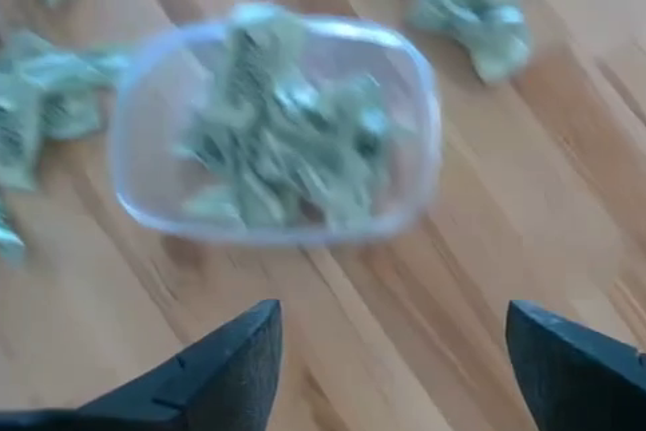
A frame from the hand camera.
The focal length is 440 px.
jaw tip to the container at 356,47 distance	179 mm
